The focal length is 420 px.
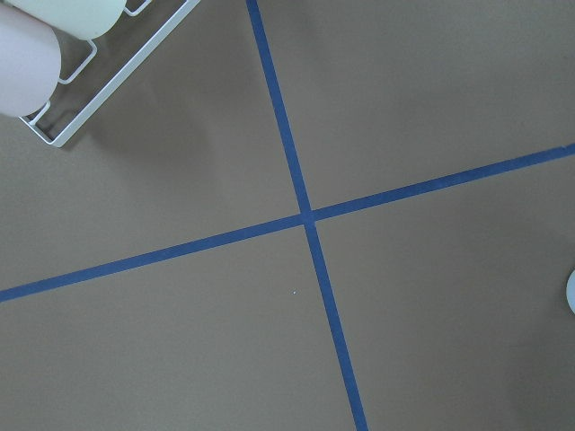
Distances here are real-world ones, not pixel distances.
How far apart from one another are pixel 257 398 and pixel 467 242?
233mm

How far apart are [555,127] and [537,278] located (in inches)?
5.34

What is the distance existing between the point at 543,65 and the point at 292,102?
0.226 meters

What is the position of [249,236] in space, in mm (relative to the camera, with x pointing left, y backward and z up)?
(35, -378, -17)

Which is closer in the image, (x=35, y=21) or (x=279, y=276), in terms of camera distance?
(x=35, y=21)

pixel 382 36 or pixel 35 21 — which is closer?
pixel 35 21

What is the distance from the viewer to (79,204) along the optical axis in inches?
15.20

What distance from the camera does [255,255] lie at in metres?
0.378

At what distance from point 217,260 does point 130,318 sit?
96 mm

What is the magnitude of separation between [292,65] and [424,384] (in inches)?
12.16

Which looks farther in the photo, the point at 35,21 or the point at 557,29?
the point at 557,29

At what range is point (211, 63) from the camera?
38.4 centimetres

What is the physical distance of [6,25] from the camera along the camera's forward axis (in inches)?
10.32

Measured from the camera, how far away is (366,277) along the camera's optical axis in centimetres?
37.3

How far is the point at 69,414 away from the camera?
381mm

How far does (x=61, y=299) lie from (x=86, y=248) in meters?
0.053

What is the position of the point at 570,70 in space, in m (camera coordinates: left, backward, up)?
(-0.252, -0.370, 0.132)

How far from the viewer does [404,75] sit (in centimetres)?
37.6

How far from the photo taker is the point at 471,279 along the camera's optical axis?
369 mm

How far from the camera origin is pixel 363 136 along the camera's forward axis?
37.6 centimetres

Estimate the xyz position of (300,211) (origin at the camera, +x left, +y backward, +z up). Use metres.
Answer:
(-0.011, -0.377, 0.006)
